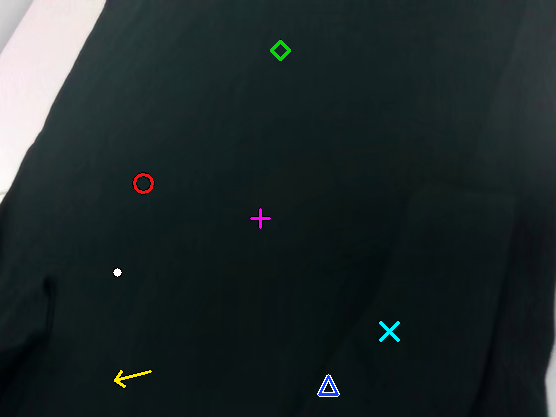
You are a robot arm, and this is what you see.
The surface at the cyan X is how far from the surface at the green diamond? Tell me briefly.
Roughly 25.0 cm.
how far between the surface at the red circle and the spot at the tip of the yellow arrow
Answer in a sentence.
It comes to 15.4 cm.
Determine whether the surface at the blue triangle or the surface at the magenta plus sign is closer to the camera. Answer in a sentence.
The surface at the blue triangle is in front.
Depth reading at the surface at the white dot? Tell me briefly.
36.6 cm or so.
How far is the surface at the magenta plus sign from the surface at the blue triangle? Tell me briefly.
Estimated: 11.5 cm.
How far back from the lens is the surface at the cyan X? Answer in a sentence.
I'd say 24.1 cm.
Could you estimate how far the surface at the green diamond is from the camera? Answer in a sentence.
Its depth is about 40.9 cm.
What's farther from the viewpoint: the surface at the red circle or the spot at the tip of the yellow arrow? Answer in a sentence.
The farther one is the surface at the red circle.
